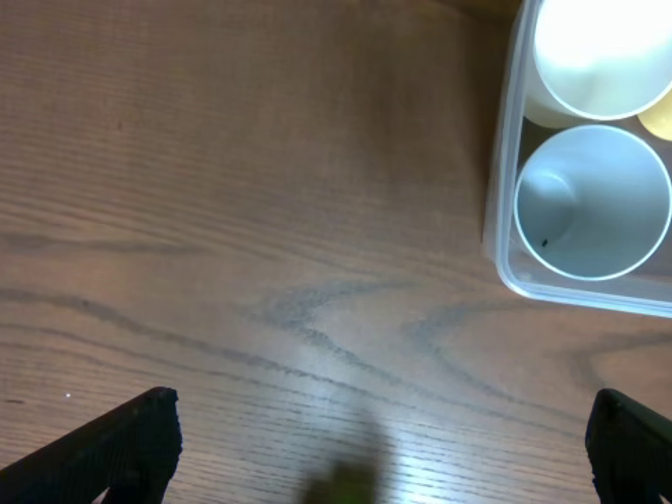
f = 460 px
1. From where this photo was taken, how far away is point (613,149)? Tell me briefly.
The range from the camera to point (613,149) is 223 millimetres.
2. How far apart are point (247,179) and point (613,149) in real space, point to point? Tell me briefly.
Point (613,149) lies at a distance from point (247,179) of about 226 millimetres.
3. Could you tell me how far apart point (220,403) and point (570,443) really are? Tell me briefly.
The Euclidean distance from point (220,403) to point (570,443) measures 248 millimetres.
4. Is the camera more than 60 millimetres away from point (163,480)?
yes
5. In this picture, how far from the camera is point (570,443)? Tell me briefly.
From the viewpoint of this photo, point (570,443) is 302 millimetres away.
